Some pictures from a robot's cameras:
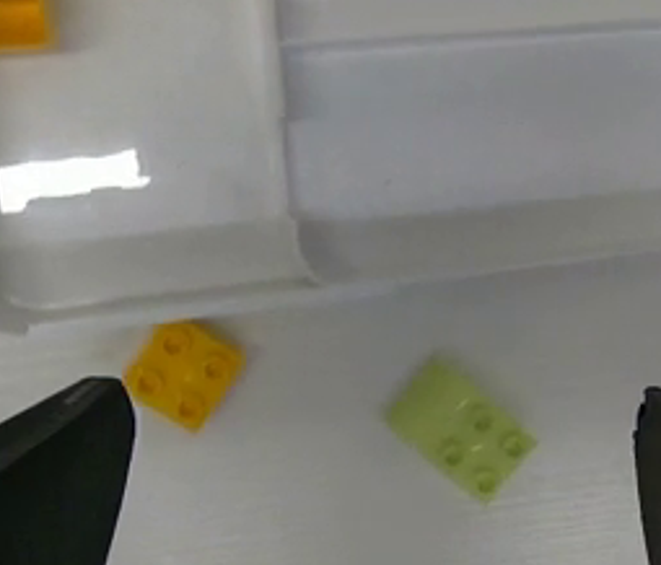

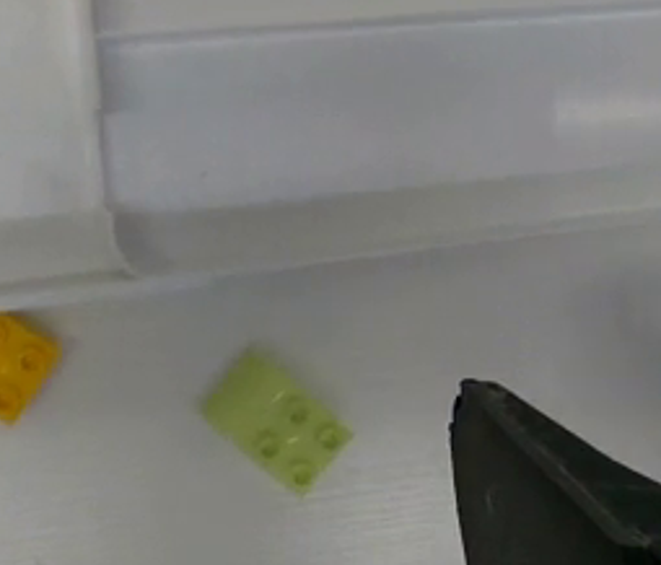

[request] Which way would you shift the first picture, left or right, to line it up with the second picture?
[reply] left
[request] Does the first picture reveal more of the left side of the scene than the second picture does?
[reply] yes
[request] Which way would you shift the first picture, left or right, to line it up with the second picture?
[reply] left
